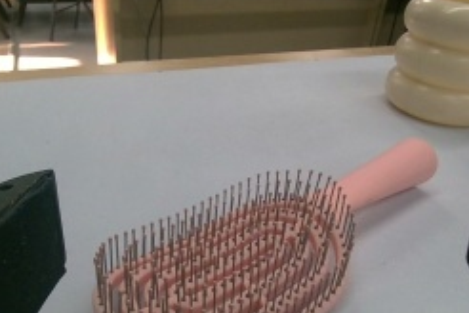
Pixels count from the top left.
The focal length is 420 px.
1. Quick check: the brush handle wider than 0.015 m? Write 1 for yes and 0 for no.
1
2. If I'm looking through this camera, how far away is the brush handle, in meters?
Around 0.249 m.
